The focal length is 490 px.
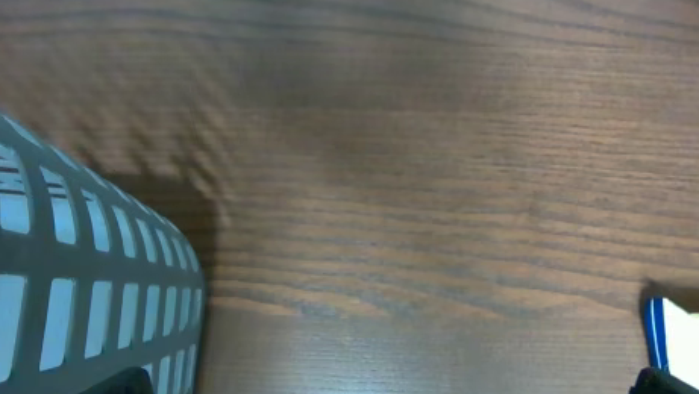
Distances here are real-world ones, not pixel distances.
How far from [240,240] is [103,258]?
16.2cm

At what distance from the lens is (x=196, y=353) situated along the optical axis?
1.028ft

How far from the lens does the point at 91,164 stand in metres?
0.357

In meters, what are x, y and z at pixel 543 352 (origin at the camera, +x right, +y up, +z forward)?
(0.127, -0.102, 0.308)

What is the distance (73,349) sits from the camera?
0.155 meters

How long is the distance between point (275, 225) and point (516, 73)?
200 mm

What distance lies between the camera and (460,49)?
0.354 meters

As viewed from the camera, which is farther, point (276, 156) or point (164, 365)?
point (276, 156)

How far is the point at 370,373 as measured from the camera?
0.314 metres

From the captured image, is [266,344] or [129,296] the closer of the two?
[129,296]

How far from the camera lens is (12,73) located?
0.376 meters

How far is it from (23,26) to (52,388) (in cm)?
33.4

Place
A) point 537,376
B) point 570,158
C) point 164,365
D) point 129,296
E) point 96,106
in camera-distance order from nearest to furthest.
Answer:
point 129,296
point 164,365
point 537,376
point 570,158
point 96,106

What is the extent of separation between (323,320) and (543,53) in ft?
0.797

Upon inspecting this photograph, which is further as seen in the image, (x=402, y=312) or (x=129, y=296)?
(x=402, y=312)

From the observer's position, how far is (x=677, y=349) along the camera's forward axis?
30.0 centimetres

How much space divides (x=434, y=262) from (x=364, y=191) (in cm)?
6.8

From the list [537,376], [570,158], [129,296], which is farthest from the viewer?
[570,158]

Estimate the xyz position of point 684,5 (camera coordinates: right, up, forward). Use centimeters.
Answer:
(24.6, 14.1, 34.8)

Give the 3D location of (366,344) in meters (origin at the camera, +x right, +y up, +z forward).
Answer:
(0.011, -0.097, 0.318)

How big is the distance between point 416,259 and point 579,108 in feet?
0.519

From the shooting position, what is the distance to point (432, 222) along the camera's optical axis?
33.1cm

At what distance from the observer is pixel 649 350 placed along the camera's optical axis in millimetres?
302
